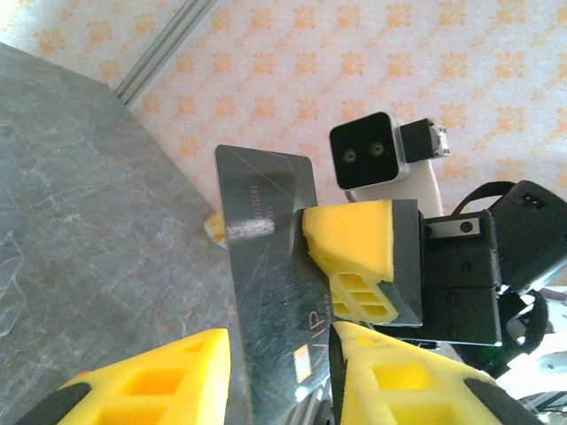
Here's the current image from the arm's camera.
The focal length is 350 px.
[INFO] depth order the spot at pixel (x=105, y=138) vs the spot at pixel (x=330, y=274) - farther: the spot at pixel (x=105, y=138)
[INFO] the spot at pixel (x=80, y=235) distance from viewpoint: 38 centimetres
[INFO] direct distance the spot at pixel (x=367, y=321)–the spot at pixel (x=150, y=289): 32 centimetres
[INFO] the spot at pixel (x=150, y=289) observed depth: 41 centimetres
